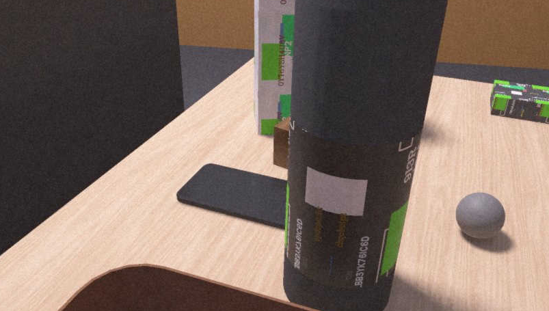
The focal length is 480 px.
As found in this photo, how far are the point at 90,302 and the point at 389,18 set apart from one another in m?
0.255

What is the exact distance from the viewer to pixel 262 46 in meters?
0.568

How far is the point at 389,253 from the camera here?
341 millimetres

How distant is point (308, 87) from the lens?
0.939 ft

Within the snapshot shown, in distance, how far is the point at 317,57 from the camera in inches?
10.71

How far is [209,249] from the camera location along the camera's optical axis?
43.4cm

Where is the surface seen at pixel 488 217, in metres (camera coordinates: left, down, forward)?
(-0.190, 0.055, 0.431)

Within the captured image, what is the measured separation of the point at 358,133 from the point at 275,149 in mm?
274

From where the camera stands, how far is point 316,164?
11.94 inches

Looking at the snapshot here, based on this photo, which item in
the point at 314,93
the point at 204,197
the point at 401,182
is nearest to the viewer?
the point at 314,93

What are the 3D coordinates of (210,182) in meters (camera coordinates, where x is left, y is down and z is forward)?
(0.068, 0.029, 0.513)

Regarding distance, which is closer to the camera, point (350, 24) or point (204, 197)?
point (350, 24)

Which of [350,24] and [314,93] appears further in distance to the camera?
[314,93]

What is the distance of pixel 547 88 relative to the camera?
2.331 feet

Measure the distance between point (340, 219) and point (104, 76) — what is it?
0.598 m

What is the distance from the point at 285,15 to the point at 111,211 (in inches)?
11.28

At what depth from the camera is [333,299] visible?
35.1 cm

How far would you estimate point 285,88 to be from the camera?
598mm

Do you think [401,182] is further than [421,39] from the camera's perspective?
Yes

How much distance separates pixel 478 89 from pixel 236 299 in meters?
0.617

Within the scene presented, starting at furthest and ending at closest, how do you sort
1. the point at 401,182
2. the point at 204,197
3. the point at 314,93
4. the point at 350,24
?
the point at 204,197 > the point at 401,182 > the point at 314,93 > the point at 350,24

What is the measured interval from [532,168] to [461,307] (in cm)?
26.5

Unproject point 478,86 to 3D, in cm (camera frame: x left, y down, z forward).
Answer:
(-33.4, -11.3, 79.1)
